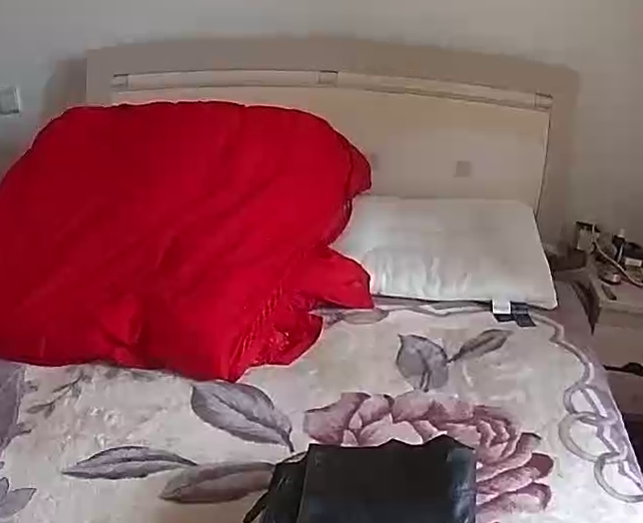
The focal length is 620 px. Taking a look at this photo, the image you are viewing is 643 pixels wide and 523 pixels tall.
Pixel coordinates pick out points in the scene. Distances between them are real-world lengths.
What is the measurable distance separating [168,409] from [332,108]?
39.31 inches

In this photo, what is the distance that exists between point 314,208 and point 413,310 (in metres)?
0.336

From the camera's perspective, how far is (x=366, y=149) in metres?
1.796

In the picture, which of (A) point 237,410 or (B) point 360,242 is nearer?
(A) point 237,410

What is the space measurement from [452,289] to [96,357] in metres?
0.850

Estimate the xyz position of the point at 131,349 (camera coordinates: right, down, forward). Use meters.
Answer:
(-0.387, 0.171, 1.227)

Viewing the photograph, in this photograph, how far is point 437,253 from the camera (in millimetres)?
1585

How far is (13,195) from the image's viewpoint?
1.407 m

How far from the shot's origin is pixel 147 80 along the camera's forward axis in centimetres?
178.4

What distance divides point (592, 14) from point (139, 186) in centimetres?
134.2

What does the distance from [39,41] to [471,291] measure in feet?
5.045

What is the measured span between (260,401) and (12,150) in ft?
4.831

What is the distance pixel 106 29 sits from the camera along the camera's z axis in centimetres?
179.8

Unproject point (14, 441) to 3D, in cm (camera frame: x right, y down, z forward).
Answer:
(-57.9, 31.8, 103.9)

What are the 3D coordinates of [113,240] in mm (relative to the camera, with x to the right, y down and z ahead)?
(-439, -55, 1291)

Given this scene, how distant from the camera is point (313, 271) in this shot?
1428 millimetres

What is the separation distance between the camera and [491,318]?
1.490 metres

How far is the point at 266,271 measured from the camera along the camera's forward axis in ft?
4.413

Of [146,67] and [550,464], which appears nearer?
[550,464]

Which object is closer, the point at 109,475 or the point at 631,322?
the point at 109,475

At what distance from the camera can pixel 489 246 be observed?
1.617 metres
